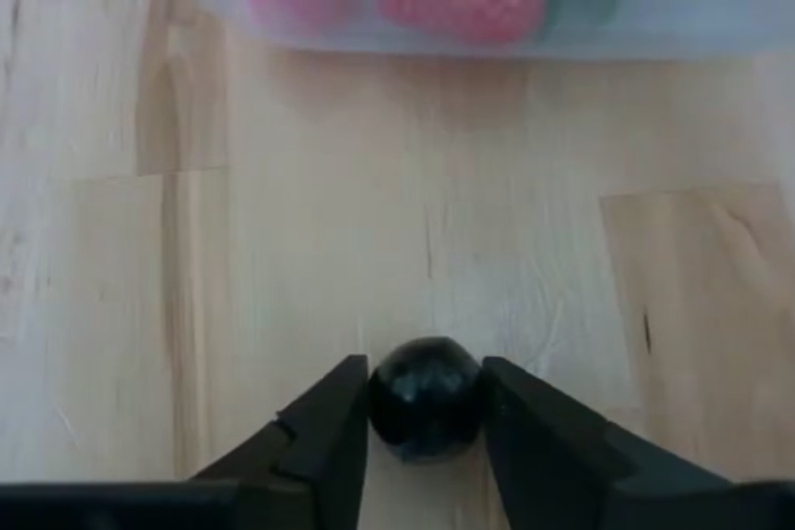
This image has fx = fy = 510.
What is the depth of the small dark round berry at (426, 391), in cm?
10.1
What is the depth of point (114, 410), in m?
0.113
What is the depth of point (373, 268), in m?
0.119
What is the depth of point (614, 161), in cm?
12.3
